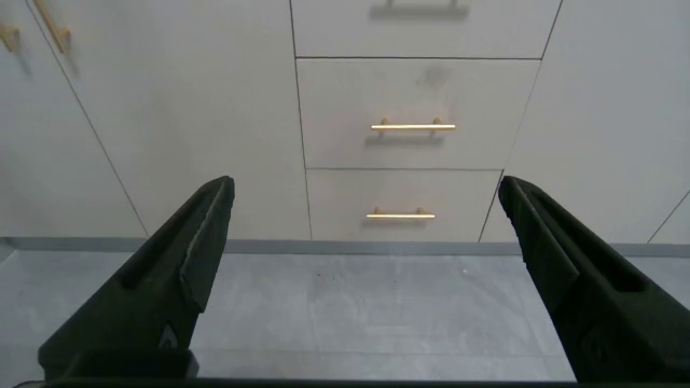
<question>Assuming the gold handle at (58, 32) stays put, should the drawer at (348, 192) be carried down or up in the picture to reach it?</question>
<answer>up</answer>
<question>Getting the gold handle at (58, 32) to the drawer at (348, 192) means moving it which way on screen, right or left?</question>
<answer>right</answer>
